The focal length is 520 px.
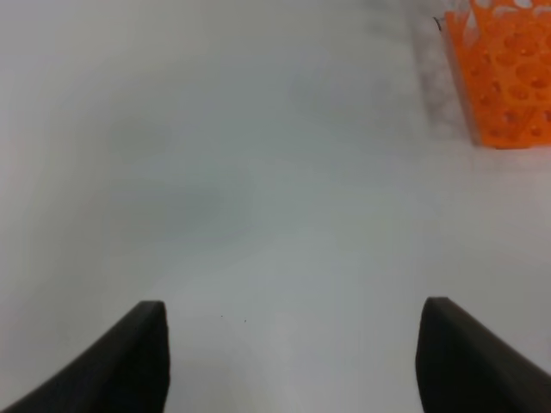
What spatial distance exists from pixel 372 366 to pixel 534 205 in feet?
0.628

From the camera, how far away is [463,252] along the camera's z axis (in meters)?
0.398

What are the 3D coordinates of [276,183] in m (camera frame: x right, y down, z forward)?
(-0.003, -0.021, 0.425)

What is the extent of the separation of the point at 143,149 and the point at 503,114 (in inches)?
11.66

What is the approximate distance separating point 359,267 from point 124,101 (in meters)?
0.253

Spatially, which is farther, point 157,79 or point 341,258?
point 157,79

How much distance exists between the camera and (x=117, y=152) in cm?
43.5

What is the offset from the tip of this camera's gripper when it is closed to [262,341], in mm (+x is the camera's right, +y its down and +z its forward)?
(-16, 60, 233)

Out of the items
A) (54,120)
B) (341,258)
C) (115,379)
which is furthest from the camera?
(54,120)

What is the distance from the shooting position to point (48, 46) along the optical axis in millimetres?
498

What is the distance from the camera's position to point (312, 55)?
502 mm

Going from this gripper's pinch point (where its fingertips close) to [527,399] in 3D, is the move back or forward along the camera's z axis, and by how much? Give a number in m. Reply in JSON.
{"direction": "back", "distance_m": 0.038}

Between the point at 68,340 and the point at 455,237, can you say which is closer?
the point at 68,340

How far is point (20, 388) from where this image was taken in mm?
85

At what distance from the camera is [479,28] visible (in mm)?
435

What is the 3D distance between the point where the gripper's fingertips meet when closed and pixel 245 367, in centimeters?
23.7

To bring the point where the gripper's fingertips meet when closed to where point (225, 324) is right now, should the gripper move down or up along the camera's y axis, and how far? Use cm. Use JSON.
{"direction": "down", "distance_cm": 5.0}

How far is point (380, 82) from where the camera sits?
0.486 meters

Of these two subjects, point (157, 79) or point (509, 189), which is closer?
point (509, 189)

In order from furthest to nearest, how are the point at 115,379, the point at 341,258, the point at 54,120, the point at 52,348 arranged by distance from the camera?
the point at 54,120 > the point at 341,258 > the point at 52,348 > the point at 115,379

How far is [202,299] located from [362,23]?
32.6 cm

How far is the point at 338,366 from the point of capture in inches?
13.79

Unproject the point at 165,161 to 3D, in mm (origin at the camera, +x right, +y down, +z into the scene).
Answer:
(-95, -40, 433)

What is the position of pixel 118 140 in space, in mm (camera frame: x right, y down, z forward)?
(-136, -58, 442)

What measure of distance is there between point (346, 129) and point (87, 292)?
24.8 cm

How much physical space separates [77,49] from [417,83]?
0.319 metres

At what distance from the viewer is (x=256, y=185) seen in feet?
1.388
